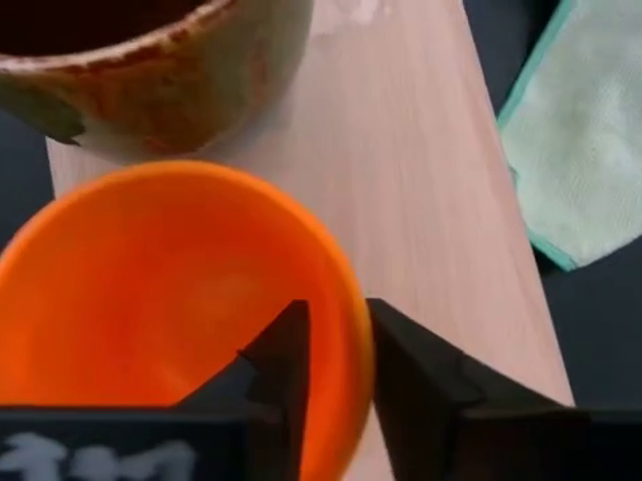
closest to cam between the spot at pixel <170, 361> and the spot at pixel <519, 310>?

The spot at pixel <170, 361>

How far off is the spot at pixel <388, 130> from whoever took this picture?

18.6 cm

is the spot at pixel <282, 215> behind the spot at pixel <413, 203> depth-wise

No

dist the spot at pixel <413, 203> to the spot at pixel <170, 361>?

11.2 cm

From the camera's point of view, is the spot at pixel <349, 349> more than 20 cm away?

No

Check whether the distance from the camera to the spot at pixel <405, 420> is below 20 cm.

Yes

